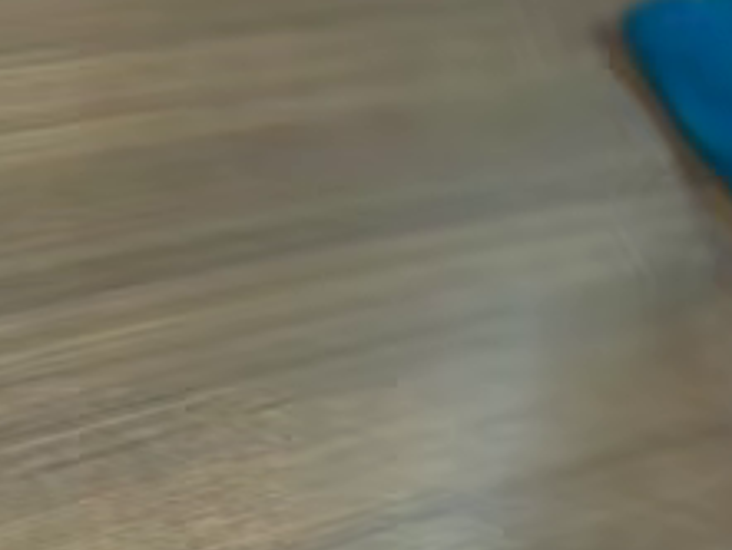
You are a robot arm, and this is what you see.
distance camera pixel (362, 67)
42.1 cm.
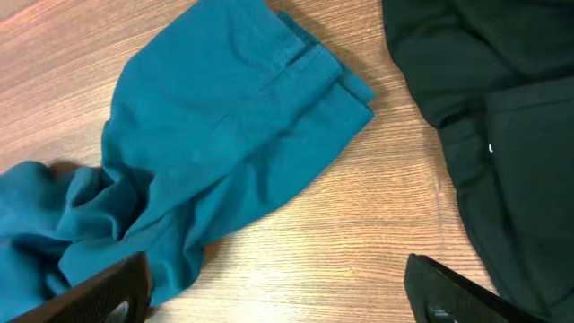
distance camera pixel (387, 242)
24.7 cm.
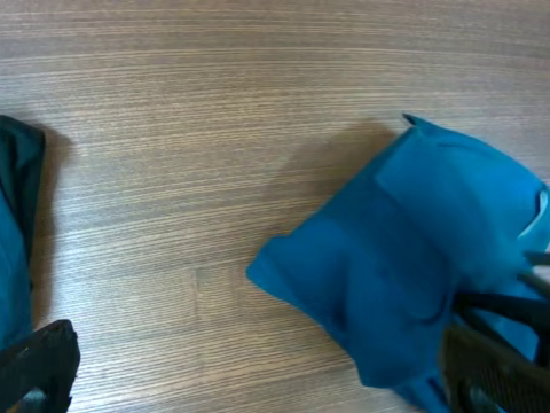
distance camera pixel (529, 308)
21.2 cm.
